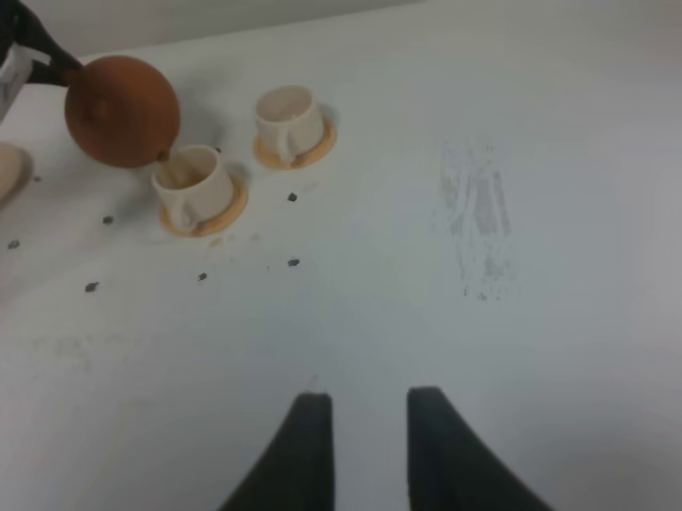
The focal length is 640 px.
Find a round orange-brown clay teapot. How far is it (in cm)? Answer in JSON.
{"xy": [122, 109], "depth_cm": 46.0}
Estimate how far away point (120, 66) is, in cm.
46.3
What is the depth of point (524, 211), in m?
0.476
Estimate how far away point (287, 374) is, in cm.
42.3
